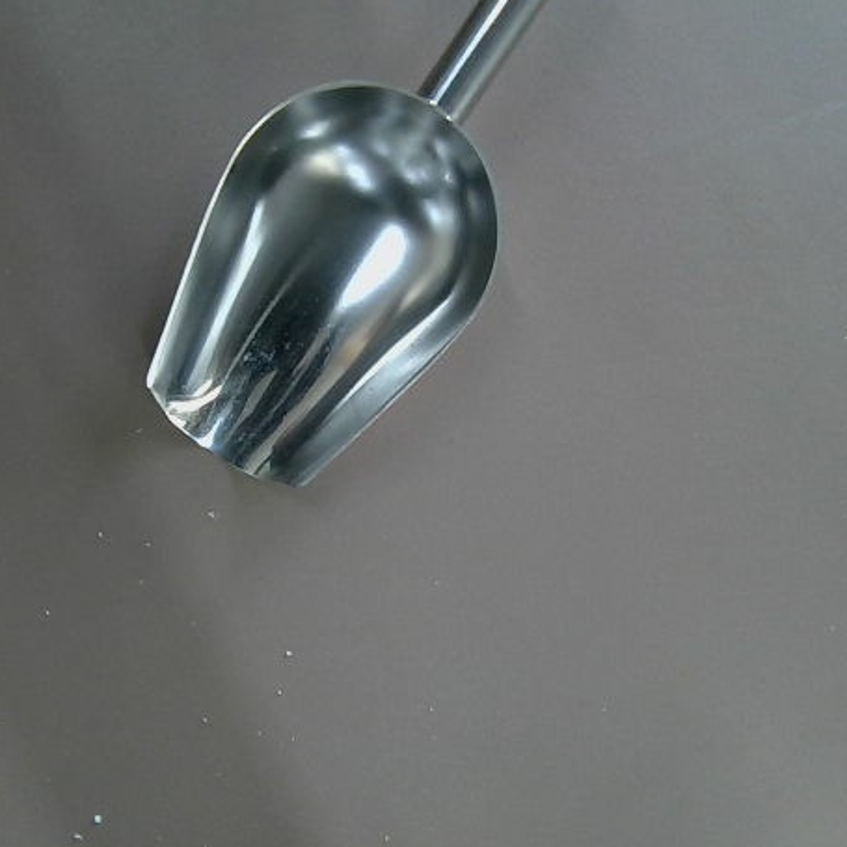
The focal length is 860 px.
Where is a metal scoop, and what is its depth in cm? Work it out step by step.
Location: (341, 261)
Edge pixels: (230, 163), (492, 261)
Apparent span = √((492 - 230)² + (261 - 163)²) = 280 px
Actual span ≈ 9.4 cm
Distance = focal length × actual span / apparent span = 860 × 9.4 / 280 = 28.9 cm
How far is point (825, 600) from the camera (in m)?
0.345
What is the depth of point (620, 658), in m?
0.345
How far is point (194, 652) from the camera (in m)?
0.340
